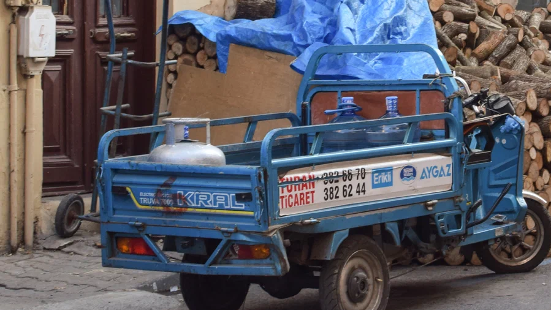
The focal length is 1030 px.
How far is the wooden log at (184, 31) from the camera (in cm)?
945.3
